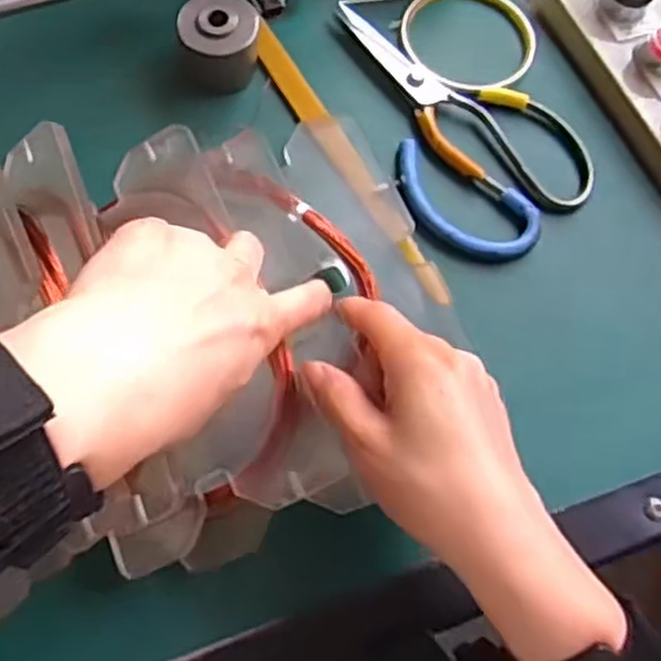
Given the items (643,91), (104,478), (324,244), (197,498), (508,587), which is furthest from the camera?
(643,91)

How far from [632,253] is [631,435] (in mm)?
102

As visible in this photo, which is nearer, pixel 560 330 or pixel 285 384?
pixel 285 384

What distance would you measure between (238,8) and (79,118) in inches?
5.28

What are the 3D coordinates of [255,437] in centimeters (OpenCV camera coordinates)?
(-3.6, 4.6, 35.8)

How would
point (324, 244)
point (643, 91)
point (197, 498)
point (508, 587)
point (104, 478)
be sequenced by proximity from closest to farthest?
point (104, 478), point (508, 587), point (197, 498), point (324, 244), point (643, 91)

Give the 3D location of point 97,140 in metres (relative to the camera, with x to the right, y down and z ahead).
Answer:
(-0.157, -0.128, 0.494)

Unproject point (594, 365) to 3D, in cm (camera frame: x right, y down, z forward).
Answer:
(13.5, 1.5, 44.0)

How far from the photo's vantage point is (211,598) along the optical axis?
0.388 metres

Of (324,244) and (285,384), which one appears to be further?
(324,244)

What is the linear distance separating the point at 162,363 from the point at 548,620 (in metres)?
0.165

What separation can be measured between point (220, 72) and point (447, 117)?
14.5 centimetres

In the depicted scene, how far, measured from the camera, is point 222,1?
440 mm

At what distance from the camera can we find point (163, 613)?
1.266ft

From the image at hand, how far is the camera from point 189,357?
0.827 feet

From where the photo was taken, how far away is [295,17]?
498 mm

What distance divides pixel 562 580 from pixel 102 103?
379 millimetres

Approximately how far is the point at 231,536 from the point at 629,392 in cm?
22.0

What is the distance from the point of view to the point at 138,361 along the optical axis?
235 mm

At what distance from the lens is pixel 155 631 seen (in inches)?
15.17

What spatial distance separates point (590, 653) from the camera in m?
0.300

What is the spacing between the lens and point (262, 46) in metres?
0.475
